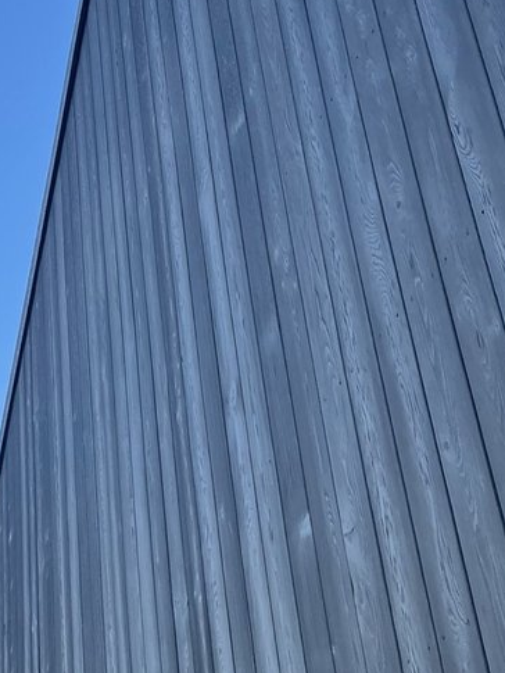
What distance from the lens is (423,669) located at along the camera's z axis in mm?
2131

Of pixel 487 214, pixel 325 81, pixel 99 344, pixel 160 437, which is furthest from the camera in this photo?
pixel 99 344

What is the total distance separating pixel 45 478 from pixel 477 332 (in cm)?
339

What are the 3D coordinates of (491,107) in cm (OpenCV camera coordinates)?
(44, -42, 208)

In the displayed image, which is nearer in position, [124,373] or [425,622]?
[425,622]

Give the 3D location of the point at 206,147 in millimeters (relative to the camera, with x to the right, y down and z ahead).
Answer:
(-135, -547, 3271)

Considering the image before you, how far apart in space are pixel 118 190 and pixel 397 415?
2.11 metres

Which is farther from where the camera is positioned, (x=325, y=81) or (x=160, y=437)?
(x=160, y=437)

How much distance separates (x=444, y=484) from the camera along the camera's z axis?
83.2 inches

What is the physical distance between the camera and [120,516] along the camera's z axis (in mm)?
3928

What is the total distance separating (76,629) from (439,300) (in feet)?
8.88

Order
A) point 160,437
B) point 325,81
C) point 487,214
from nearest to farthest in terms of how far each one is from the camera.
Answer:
point 487,214 → point 325,81 → point 160,437

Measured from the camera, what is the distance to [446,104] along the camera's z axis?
221 cm

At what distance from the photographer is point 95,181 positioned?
4457mm

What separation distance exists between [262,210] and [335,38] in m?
0.49

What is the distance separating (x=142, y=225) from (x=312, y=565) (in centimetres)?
162

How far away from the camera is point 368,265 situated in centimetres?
240

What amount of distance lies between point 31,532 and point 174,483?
2.19 metres

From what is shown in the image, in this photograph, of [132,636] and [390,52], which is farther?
[132,636]

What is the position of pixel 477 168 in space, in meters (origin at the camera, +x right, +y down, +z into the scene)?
(0.42, -0.31, 2.10)

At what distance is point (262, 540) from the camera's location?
2.79 m

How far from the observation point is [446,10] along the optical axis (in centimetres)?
224

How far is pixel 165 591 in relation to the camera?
3.43m
